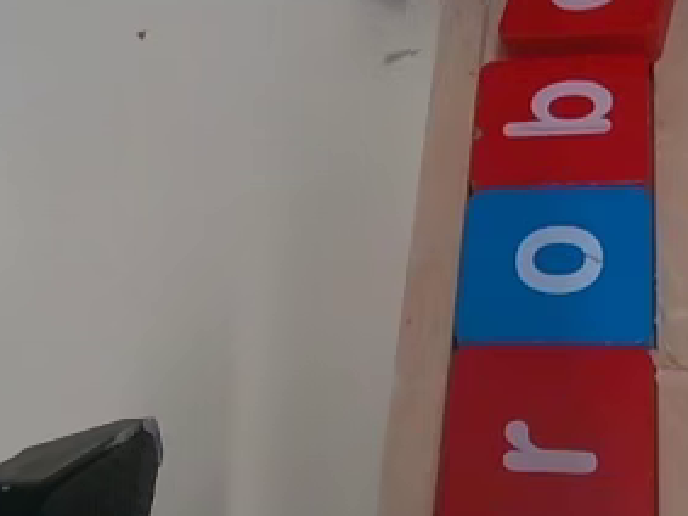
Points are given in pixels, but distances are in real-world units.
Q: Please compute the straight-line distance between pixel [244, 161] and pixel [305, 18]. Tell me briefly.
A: approx 41 millimeters
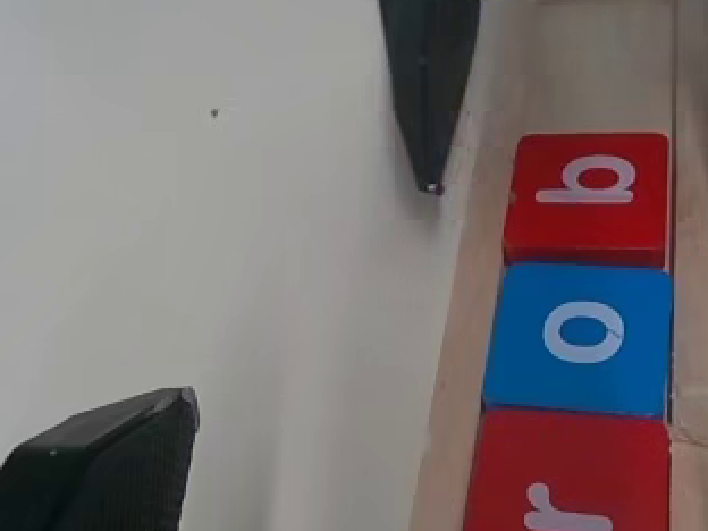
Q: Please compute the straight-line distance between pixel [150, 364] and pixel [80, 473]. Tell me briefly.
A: approx 116 millimeters
